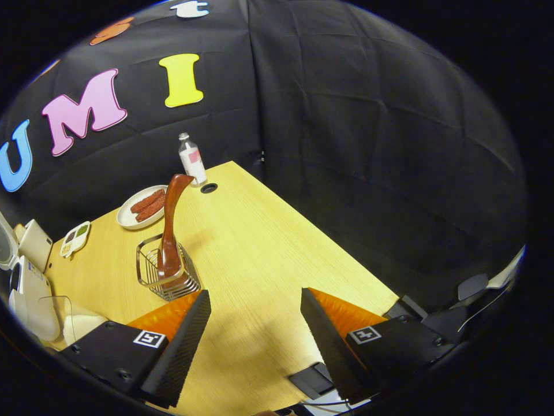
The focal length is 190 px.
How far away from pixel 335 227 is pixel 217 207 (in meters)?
0.618

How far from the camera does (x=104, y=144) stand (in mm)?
427

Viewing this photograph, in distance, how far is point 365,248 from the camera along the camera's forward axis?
2.625 feet

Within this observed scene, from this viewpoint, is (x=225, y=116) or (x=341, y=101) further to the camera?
(x=225, y=116)

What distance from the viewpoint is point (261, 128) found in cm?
88.8

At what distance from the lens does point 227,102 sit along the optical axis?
0.697 m

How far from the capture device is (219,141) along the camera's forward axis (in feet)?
2.532

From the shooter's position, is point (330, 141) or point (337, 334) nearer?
point (337, 334)

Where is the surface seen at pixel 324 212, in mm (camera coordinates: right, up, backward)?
(229, -23, -881)

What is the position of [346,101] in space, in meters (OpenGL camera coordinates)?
(0.268, 0.434, -0.539)

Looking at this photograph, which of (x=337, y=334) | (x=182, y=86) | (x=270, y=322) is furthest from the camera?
(x=182, y=86)

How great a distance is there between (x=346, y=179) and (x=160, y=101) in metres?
0.831

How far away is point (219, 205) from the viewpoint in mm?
455

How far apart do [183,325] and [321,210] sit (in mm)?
851

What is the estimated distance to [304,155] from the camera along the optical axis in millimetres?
791

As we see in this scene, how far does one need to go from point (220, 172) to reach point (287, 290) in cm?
50.8

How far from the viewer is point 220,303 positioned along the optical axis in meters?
0.242

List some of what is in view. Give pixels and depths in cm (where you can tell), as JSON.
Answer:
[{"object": "table", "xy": [275, 254], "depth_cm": 32.2}, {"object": "wooden spoon", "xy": [169, 222], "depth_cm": 22.9}, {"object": "white rice cooker", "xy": [30, 289]}, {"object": "small bottle", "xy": [191, 159], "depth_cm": 49.1}, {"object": "wire chopstick holder", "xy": [167, 282]}]
